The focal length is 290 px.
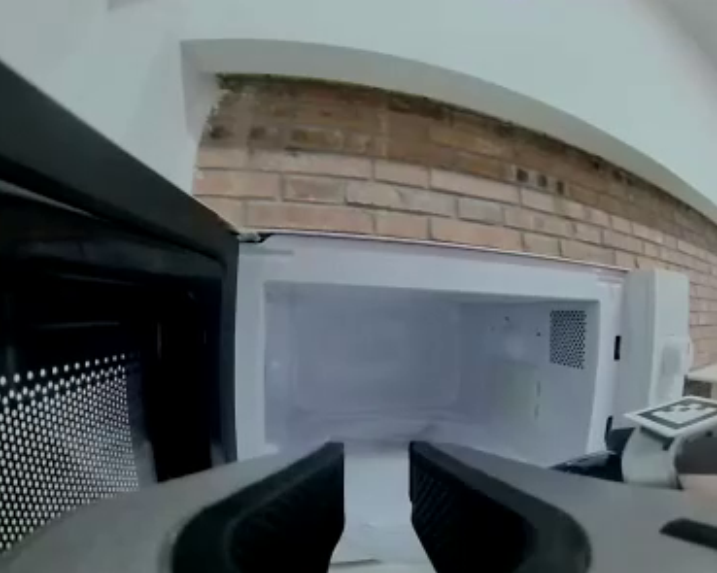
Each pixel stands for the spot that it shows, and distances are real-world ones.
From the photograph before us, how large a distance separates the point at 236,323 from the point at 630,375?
334mm

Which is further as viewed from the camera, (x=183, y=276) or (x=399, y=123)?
(x=399, y=123)

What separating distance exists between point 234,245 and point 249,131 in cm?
51.4

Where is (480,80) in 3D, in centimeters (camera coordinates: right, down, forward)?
(23.2, -40.6, 47.9)

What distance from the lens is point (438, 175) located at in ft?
1.977

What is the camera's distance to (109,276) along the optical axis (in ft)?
0.233

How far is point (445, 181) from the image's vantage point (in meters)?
0.604

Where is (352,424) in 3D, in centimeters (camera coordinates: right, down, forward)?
(-1.0, 19.4, 38.7)

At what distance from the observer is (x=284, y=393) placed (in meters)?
0.399

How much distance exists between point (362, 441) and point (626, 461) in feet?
0.952

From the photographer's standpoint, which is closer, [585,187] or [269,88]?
[269,88]

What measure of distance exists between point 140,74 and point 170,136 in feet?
0.400

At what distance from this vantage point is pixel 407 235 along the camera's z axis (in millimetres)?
580

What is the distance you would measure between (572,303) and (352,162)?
1.573 feet

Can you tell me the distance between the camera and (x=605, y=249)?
0.674m

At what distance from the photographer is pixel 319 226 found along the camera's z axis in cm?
55.3

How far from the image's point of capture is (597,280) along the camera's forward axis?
0.702ft

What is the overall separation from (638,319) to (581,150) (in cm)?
76.8

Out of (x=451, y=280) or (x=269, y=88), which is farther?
(x=269, y=88)

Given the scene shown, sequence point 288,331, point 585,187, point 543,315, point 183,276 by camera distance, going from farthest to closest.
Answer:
point 585,187 > point 288,331 > point 543,315 > point 183,276

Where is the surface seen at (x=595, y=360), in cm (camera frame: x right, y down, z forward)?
(21.3, 6.6, 21.3)

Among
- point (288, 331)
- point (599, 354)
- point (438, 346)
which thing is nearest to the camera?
point (599, 354)

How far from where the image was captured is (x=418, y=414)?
0.425 m
